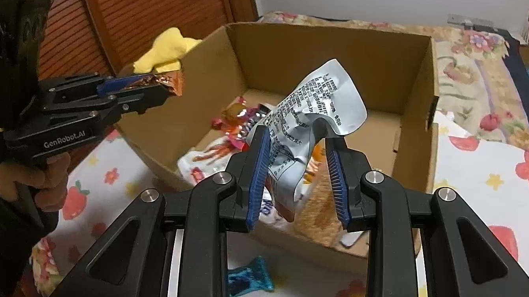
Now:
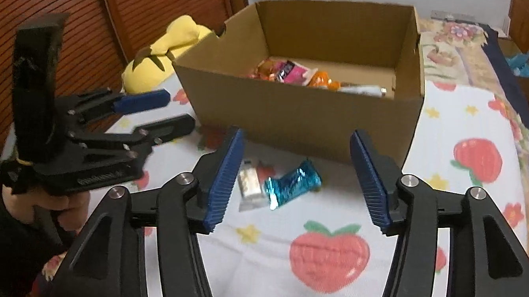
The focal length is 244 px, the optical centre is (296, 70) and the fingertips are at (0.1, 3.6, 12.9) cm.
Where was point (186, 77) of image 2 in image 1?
[135, 133]
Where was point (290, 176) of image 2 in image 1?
[237, 274]
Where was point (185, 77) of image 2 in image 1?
[134, 134]
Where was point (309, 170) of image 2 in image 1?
[261, 271]
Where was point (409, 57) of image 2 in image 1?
[421, 103]
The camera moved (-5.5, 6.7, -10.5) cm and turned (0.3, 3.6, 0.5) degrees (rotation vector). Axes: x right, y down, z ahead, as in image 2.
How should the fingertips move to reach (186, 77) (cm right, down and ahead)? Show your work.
Match in image 1: (135, 133)
Lens distortion: too large to triangulate
Estimated depth ≈ 30.4 cm
Right of the camera ≈ -14.7 cm
Down from the camera ≈ 0.9 cm
Offset = (right, down, depth) − fingertips = (-14.7, 0.9, 30.4) − (0.1, 3.6, 12.9) = (-14.8, -2.7, 17.5) cm
Between the fingers? no
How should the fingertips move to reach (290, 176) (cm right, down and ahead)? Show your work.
Match in image 1: (237, 274)
Lens distortion: too large to triangulate
Estimated depth ≈ 26.4 cm
Right of the camera ≈ -0.7 cm
Down from the camera ≈ 12.4 cm
Offset = (right, down, depth) − fingertips = (-0.7, 12.4, 26.4) − (0.1, 3.6, 12.9) = (-0.8, 8.8, 13.5) cm
Between the fingers? no
